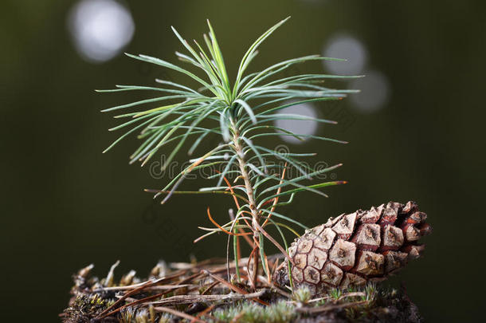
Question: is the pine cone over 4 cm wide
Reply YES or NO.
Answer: NO.

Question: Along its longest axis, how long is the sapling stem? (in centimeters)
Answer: About 5.1 cm.

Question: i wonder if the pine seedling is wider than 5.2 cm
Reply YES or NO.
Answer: YES.

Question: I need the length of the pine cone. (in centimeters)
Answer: About 4.9 cm.

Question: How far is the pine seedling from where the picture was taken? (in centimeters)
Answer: About 15.1 cm.

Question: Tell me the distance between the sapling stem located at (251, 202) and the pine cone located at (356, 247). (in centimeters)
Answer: About 3.5 cm.

